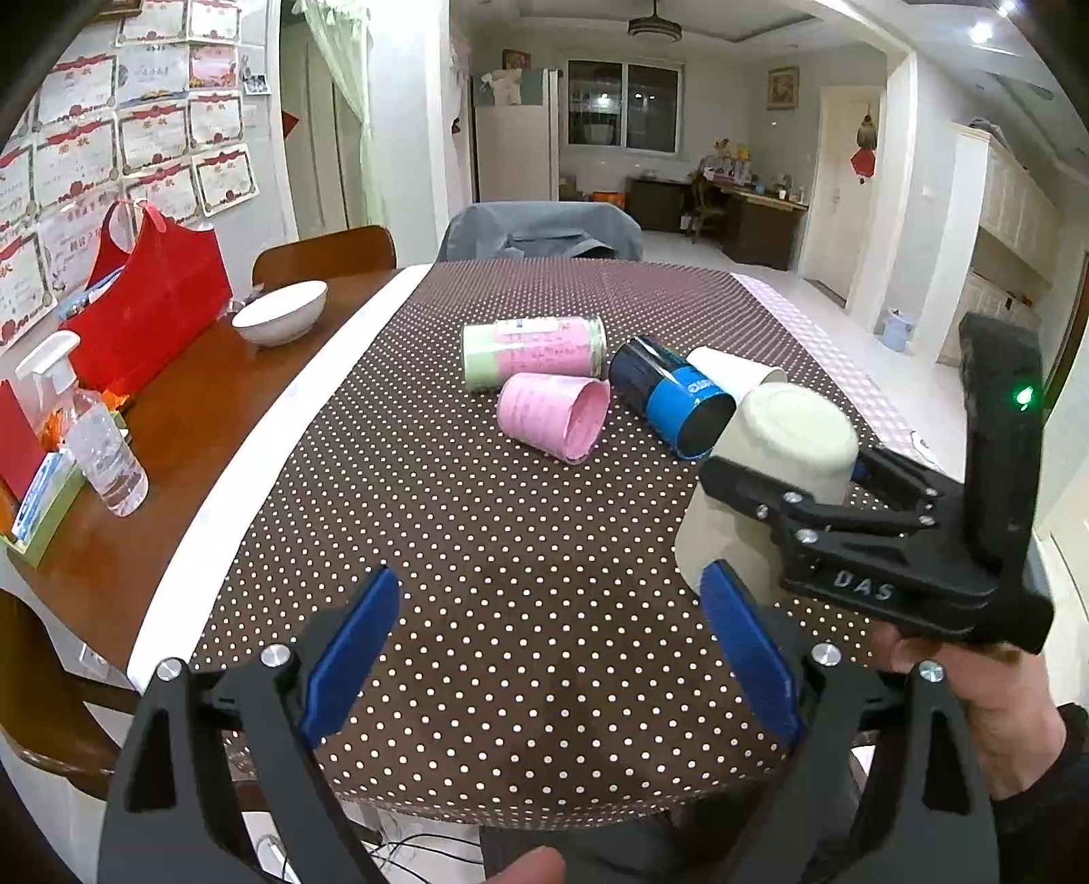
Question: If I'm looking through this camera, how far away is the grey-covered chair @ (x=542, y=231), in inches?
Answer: about 37.3 inches

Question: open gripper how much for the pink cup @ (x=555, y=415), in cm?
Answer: about 5.9 centimeters

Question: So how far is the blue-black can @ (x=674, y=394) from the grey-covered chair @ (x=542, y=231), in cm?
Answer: about 82.6 centimeters

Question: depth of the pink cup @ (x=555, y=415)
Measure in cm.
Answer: about 30.3 centimeters

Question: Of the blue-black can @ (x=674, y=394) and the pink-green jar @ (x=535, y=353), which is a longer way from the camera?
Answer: the pink-green jar

